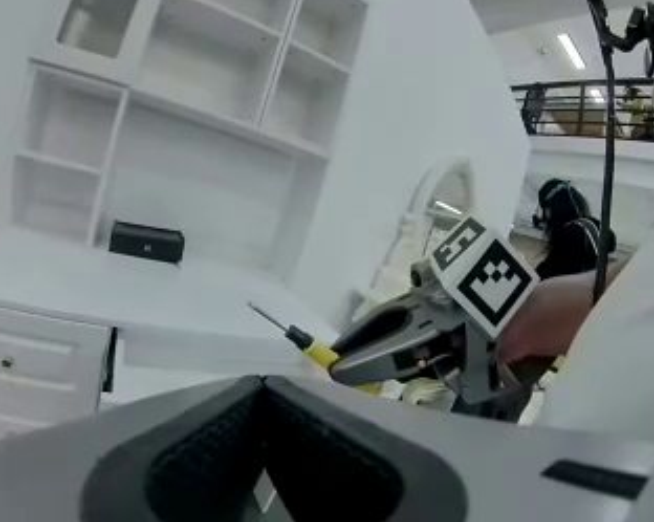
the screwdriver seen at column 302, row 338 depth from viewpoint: 284 mm
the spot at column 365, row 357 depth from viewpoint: 275 mm
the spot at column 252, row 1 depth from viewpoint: 914 mm
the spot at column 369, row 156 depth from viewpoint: 1378 mm
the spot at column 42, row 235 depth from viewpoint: 696 mm
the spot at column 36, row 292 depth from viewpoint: 460 mm
